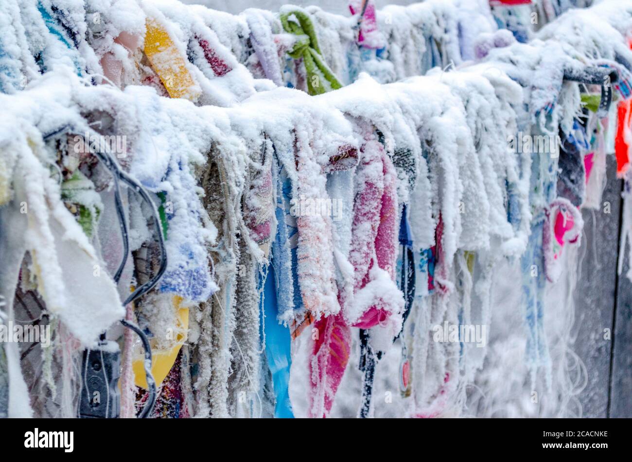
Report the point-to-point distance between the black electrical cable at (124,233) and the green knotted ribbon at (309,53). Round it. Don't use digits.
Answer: sixty-one centimetres
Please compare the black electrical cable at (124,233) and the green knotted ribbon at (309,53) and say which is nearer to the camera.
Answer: the black electrical cable
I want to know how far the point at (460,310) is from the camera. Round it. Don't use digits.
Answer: one hundred forty-four centimetres
